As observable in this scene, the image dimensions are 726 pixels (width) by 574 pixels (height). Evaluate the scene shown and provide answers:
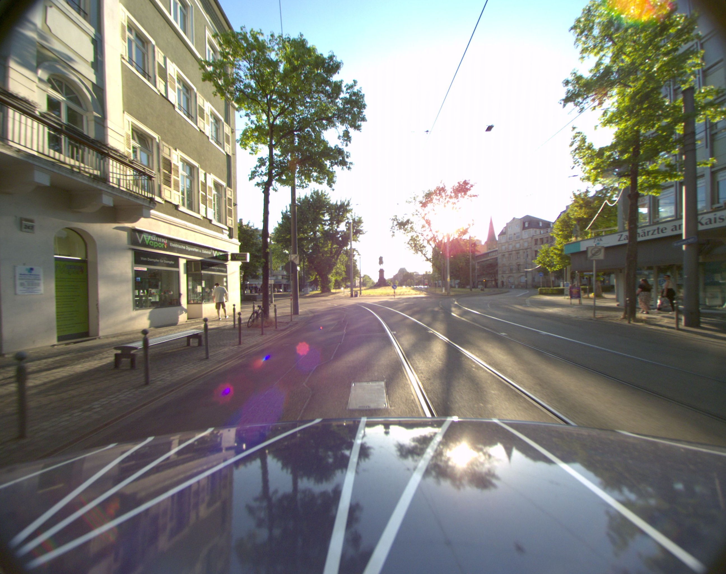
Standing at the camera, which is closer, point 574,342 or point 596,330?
point 574,342

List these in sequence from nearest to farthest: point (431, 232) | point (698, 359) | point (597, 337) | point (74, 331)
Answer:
point (698, 359), point (74, 331), point (597, 337), point (431, 232)

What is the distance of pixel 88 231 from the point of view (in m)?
7.69

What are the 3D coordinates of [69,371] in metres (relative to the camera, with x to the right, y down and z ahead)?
(-6.25, 1.73, 5.41)

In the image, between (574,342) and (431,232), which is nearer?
(574,342)

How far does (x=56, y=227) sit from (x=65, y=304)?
2.15 meters

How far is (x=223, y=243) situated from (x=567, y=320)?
1913 cm

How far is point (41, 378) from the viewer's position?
16.3 ft

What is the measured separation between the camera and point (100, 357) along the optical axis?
643 cm

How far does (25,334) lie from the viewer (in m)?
6.27

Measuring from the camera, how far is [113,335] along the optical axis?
8350 millimetres

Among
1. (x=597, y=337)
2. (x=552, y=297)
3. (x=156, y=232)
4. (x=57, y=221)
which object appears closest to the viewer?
(x=57, y=221)

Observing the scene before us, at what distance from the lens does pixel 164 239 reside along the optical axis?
10300mm

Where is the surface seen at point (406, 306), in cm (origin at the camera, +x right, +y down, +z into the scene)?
(365, 145, 2228)

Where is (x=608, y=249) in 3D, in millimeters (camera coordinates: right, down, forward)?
(12570, -2072, 13131)

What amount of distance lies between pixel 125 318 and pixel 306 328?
6.17 m

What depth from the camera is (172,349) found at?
7.31 metres

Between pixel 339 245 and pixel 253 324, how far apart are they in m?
39.5

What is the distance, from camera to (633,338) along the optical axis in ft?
29.0

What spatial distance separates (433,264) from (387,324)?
1834 inches

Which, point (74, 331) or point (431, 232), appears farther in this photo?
point (431, 232)

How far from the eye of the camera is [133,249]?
9119 millimetres

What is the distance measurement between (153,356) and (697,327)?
18852 millimetres
